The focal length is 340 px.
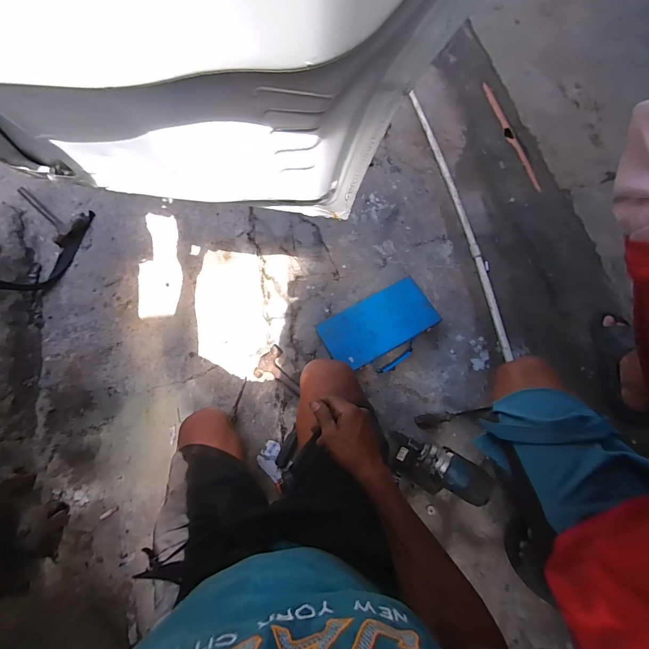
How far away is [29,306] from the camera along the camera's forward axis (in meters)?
0.93

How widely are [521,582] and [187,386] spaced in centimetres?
85.2

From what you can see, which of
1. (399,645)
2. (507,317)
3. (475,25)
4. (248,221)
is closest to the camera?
(399,645)

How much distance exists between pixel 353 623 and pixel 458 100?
1471 millimetres

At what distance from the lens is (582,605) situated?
1.366 feet

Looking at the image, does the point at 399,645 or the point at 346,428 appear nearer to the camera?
the point at 399,645

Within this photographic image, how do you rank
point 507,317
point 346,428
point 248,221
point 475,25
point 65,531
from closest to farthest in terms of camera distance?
point 346,428 < point 65,531 < point 507,317 < point 248,221 < point 475,25

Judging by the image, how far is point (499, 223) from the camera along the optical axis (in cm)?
104.9

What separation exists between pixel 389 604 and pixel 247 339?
697 millimetres

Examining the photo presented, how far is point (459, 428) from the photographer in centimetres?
81.7

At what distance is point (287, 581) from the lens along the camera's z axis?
349 millimetres

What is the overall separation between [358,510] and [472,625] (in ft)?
0.60

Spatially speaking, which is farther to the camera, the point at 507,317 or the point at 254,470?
the point at 507,317

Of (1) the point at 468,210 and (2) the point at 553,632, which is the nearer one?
(2) the point at 553,632

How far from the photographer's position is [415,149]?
3.785 ft

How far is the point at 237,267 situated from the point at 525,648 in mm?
1061

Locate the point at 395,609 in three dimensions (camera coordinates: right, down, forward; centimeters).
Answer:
(6.1, 24.7, 29.4)

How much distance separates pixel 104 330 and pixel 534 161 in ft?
4.64

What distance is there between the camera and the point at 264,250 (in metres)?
1.00

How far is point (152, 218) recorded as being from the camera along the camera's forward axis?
103.7 cm

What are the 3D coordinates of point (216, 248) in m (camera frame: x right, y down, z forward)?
(-0.321, -0.225, 1.005)

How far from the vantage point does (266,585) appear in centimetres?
34.3

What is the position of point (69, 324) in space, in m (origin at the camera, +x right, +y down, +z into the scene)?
(-0.697, -0.001, 0.926)
